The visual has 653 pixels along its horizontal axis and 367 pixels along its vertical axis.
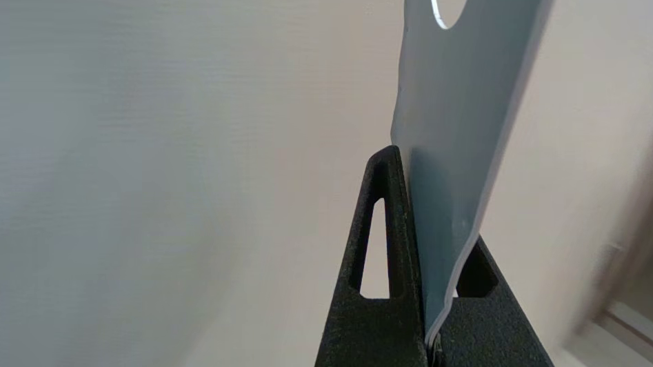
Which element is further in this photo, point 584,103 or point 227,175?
point 584,103

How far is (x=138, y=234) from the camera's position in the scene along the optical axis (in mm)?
191

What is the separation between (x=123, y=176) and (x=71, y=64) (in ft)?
0.15

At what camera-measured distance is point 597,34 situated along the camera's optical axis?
38.9 centimetres

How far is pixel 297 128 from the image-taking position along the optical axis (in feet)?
0.72

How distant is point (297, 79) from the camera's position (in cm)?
20.5

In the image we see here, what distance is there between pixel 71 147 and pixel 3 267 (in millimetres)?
49

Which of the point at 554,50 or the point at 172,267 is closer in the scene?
the point at 172,267

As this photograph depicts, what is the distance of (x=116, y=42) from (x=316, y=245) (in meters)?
0.16

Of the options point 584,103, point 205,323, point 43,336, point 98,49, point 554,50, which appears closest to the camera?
point 98,49

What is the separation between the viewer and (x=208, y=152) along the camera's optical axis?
0.19m

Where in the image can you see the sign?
[466,99]

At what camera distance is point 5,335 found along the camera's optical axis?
0.582 ft

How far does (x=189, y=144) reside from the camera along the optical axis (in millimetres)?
187

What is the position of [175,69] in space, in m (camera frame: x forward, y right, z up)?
(0.169, -0.055, 0.042)

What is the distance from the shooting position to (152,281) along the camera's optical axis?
207mm

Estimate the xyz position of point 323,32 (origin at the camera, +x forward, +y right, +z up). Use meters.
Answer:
(0.202, -0.001, 0.067)

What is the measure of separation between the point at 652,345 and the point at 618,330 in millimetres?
74
